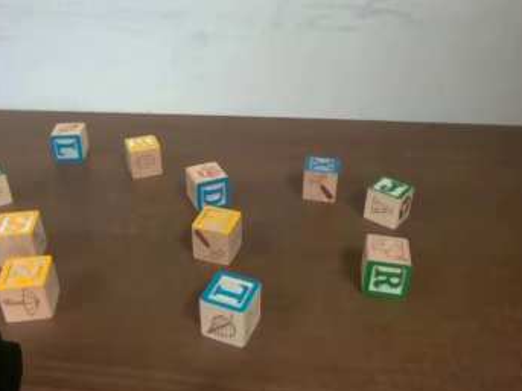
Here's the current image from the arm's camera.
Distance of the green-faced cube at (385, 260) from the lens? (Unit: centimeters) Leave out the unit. 34
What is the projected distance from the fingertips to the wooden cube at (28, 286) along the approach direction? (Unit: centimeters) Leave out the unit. 18
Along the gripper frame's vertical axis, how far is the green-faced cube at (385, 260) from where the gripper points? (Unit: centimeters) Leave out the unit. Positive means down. 12
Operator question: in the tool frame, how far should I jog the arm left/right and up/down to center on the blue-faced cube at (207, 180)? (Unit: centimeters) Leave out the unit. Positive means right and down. -4, 11
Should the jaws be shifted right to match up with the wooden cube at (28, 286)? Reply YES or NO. NO.
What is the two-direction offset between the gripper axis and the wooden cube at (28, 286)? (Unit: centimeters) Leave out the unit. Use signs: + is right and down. -14, 13
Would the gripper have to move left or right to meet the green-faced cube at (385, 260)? right
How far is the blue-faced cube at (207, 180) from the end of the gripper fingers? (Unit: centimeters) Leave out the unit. 34
